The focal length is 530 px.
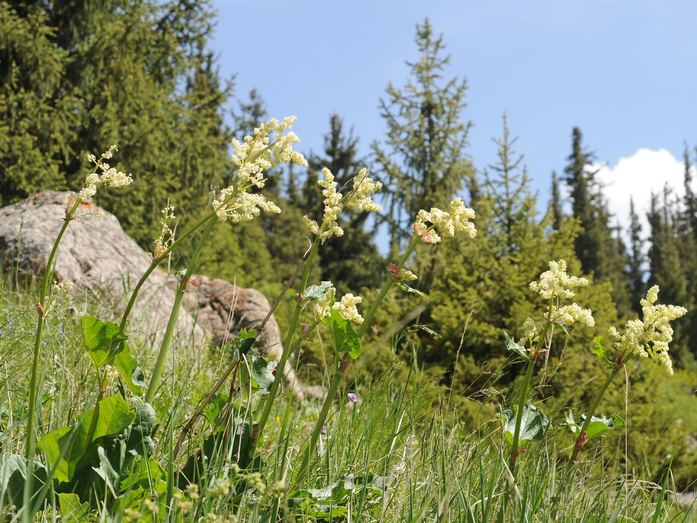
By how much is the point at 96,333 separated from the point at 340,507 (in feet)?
2.52

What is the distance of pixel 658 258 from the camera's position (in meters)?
39.6

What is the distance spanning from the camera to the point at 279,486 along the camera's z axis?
0.95m

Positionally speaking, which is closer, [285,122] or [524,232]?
[285,122]

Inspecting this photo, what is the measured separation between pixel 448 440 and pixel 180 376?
1.17m

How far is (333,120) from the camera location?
25.9m

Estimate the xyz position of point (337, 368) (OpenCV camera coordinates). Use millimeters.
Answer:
(-27, 269, 1330)

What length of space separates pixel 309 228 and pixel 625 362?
85 cm

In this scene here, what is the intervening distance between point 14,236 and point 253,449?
428 centimetres

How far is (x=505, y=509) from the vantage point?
116 cm

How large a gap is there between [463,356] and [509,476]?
5.21 meters

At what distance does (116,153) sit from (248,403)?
1078 cm

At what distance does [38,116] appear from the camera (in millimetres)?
9930

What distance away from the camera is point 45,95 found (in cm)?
1015

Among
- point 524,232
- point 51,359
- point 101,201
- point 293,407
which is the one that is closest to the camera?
point 51,359

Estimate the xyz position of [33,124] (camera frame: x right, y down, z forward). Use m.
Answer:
(-5.92, -2.59, 9.98)

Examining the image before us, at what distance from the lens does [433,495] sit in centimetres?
140

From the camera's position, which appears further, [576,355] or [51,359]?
[576,355]

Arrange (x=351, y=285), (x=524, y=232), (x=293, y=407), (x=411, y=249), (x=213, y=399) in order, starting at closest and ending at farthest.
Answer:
(x=411, y=249) → (x=213, y=399) → (x=293, y=407) → (x=524, y=232) → (x=351, y=285)

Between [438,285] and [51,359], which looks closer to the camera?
[51,359]

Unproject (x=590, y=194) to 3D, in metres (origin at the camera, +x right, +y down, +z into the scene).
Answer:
(16.56, -4.59, 36.31)

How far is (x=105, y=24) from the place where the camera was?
10.9 metres

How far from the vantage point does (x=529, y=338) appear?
1.27 m
